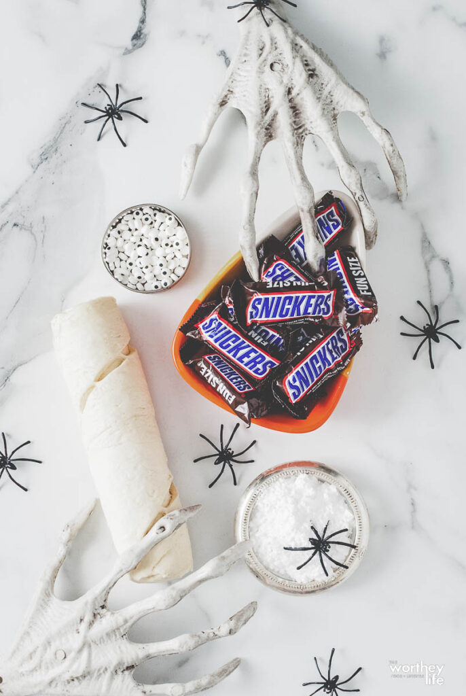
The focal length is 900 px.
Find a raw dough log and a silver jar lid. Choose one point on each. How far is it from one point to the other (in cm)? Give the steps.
Raw dough log: pixel (121, 433), depth ~ 68.3 cm
Silver jar lid: pixel (320, 476), depth ~ 71.2 cm
Offset across the image ~ 15.9 cm
Depth offset = 71.2 - 68.3 = 2.9 cm
Total distance = sqrt(offset across the image**2 + depth offset**2) = sqrt(15.9**2 + 2.9**2) = 16.2 cm
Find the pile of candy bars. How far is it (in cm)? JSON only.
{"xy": [283, 324], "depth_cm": 67.4}
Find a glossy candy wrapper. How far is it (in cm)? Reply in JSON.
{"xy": [287, 304], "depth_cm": 66.3}
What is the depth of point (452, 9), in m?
0.72
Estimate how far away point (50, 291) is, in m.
0.73
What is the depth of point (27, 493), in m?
0.73
